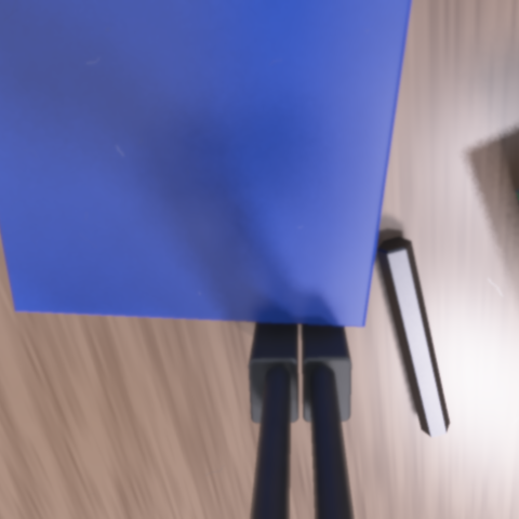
In image space, the end effector points at the spot at pixel (x=236, y=479) after moving down.
Pointing the fingers straight at the driver bit calls for a shift of 0.029 m right and 0.001 m down.
The left/right gap between the gripper fingers and the spot at pixel (x=53, y=321) measures 0.063 m left.
Ignoring sideways offset, the spot at pixel (x=53, y=321) is ahead of the fingertips along the gripper's axis by 0.006 m.
The left/right gap between the gripper fingers and the spot at pixel (x=236, y=479) measures 0.020 m left.
The driver bit is at a depth of 0.136 m.
To be level with the spot at pixel (x=236, y=479), the gripper must still advance 0.014 m.
